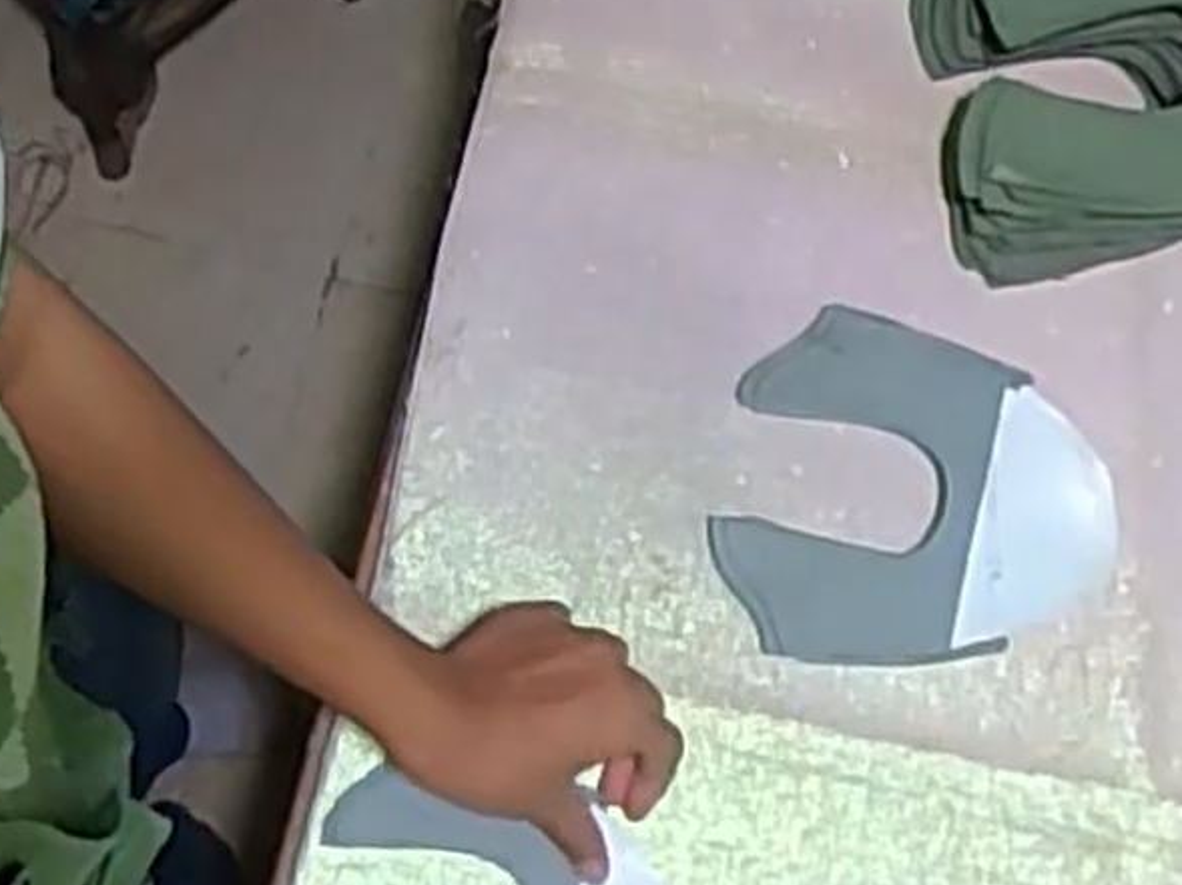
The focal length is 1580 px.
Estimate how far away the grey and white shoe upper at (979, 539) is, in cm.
68.1
